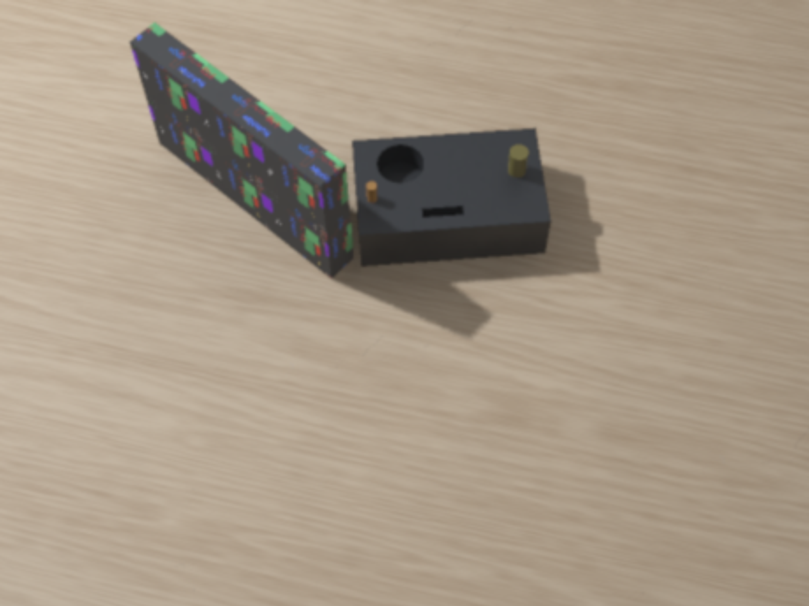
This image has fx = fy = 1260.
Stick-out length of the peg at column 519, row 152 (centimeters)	2.2 cm
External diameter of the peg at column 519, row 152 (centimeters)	1.3 cm
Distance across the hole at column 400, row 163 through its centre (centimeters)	3.4 cm
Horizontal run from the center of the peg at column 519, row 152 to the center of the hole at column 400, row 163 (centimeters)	8.4 cm
